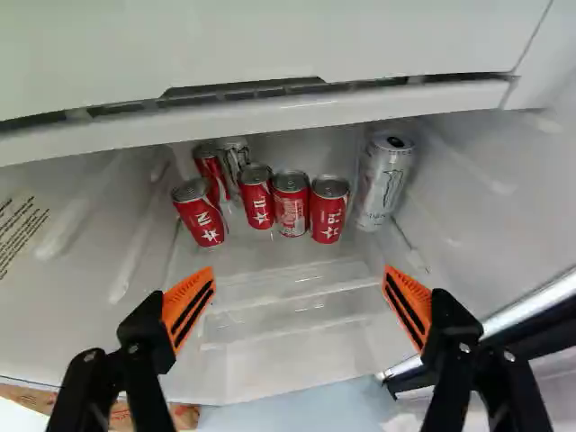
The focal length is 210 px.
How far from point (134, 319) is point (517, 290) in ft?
1.006

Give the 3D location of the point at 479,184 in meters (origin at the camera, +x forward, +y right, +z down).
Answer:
(0.220, 0.189, -0.041)

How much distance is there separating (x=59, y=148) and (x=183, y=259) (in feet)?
0.916

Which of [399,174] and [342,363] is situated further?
[342,363]

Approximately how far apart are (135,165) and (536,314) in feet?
1.595

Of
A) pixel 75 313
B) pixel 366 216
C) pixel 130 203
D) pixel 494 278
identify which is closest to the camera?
pixel 75 313

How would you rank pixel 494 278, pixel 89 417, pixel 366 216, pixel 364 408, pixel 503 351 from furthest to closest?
pixel 364 408 > pixel 366 216 > pixel 494 278 > pixel 503 351 > pixel 89 417

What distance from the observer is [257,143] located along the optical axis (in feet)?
1.376

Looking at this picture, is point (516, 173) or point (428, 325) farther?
point (516, 173)

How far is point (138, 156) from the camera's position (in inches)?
11.94

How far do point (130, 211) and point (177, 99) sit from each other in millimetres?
215

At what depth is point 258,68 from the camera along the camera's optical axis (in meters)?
0.107

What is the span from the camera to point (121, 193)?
10.18 inches

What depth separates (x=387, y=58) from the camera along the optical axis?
0.113 metres

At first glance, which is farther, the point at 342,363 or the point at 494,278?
the point at 342,363

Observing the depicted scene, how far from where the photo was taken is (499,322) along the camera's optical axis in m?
0.224

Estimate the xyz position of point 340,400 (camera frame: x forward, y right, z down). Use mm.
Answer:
(515, 106, 424)

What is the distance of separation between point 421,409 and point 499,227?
52.9cm

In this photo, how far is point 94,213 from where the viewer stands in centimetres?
21.5

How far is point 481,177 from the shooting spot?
216mm

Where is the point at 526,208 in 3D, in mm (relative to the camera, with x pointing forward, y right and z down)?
(181, 198, -14)

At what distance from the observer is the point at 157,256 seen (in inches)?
12.50

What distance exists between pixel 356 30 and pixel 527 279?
9.65 inches
